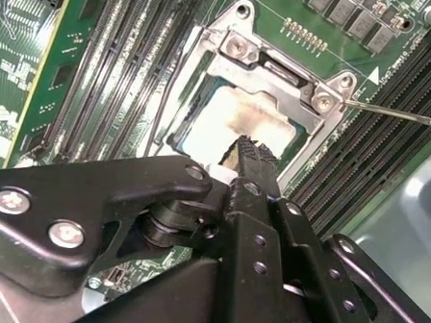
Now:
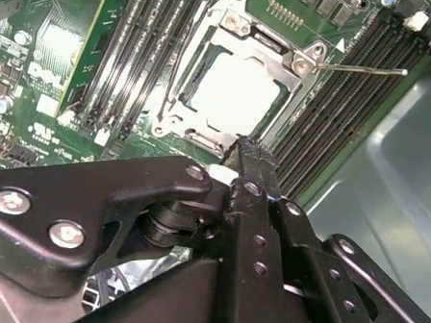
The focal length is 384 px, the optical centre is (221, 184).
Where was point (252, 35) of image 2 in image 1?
[261, 63]
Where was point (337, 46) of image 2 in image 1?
[369, 77]
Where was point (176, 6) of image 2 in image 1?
[162, 26]
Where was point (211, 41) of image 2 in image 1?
[208, 71]
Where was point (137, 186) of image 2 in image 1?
on the gripper
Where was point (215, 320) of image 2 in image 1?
on the gripper
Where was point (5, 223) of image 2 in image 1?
on the gripper
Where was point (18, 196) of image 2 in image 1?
on the gripper
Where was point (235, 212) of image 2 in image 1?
on the gripper
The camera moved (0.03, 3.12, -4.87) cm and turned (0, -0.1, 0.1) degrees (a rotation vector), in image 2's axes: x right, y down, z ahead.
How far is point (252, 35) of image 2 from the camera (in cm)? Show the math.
Match in image 1: (261, 63)
Lens distortion: small
Without the rotation = (261, 63) rotated by (0, 0.1, -0.1) degrees = (261, 63)
Disparity in y = 63 - 35 = 28 px
Pixels from centre = 63 - 184 = -121 px
Depth = (focal length · move down - pixels from centre · move ahead) / disparity = (384 · 3.12 - (-121) · (-4.87)) / 28 = (1198.08 - 589.27) / 28 = 608.81 / 28 = 21.7 cm
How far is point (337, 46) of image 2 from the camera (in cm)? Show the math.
Match in image 1: (369, 77)
Lens distortion: small
Without the rotation = (369, 77) rotated by (0, 0.1, -0.1) degrees = (370, 77)
Disparity in x = 370 - 337 = 33 px
Pixels from centre = 370 - 221 = 149 px
Depth = (focal length · move right - pixels from centre · move ahead) / disparity = (384 · 0.03 - 149 · (-4.87)) / 33 = (11.52 - (-725.63)) / 33 = 737.15 / 33 = 22.3 cm
